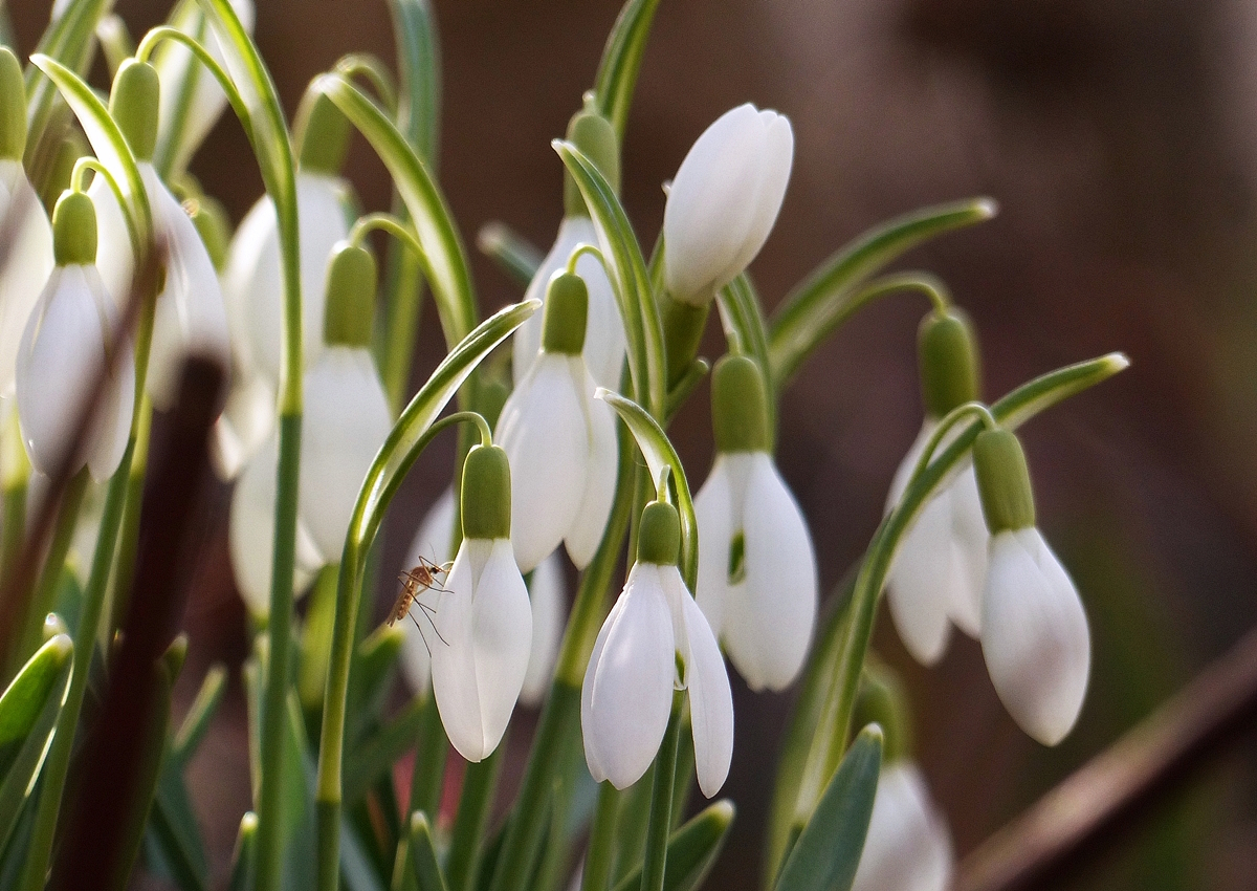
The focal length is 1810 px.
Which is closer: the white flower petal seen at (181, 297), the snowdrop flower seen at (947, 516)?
the white flower petal

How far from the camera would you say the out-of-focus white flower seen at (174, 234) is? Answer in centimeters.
14.1cm

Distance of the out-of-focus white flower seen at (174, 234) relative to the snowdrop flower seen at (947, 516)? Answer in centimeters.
7.3cm

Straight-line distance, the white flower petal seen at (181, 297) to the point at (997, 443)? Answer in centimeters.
6.6cm

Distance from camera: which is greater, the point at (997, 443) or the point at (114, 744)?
the point at (997, 443)

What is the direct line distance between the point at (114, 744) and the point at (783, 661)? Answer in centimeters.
7.6cm

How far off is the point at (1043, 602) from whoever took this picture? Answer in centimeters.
14.5cm

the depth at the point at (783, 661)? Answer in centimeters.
14.9cm

